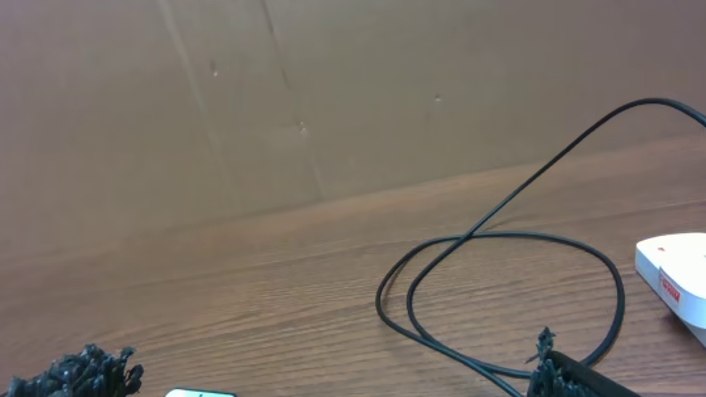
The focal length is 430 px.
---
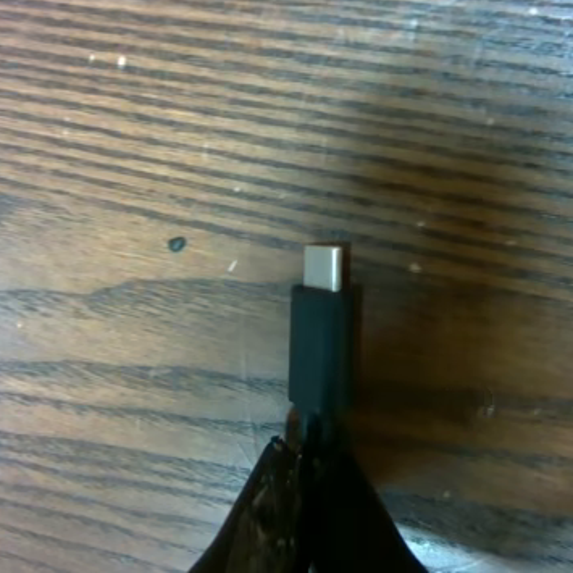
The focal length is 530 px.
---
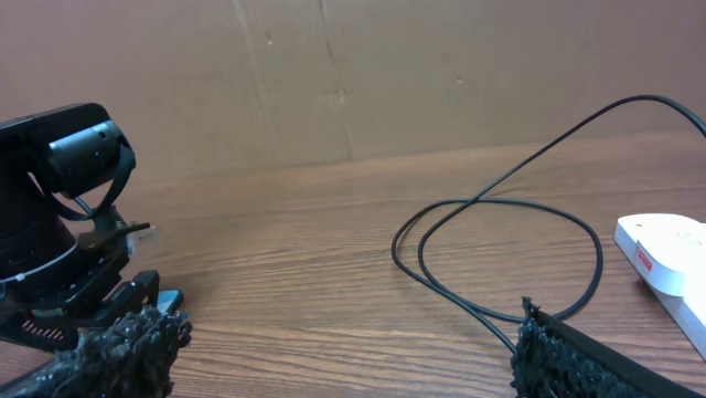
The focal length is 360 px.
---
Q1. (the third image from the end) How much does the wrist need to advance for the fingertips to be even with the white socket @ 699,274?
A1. Roughly 15.8 cm.

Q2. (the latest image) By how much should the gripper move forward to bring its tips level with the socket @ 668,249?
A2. Roughly 15.5 cm.

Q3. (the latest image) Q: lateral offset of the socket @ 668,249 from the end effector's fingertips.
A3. Right: 23.7 cm.

